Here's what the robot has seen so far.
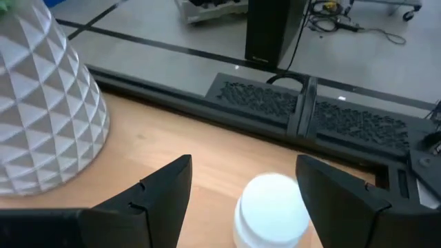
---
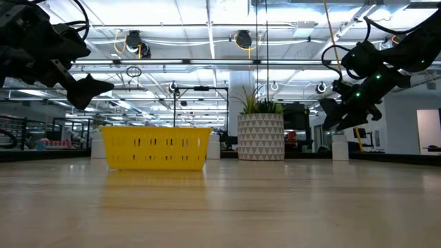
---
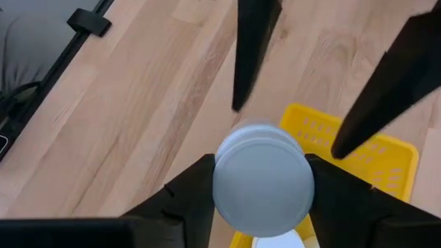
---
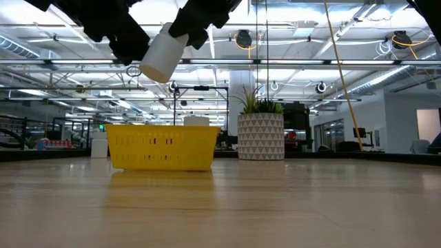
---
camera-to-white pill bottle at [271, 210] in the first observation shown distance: 4 inches
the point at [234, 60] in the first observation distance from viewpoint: 64 inches
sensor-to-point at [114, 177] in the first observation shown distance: 8 inches
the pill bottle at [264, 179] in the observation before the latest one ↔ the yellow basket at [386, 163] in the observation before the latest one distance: 8 inches
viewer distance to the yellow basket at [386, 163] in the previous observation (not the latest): 9 inches
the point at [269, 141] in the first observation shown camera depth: 9 inches
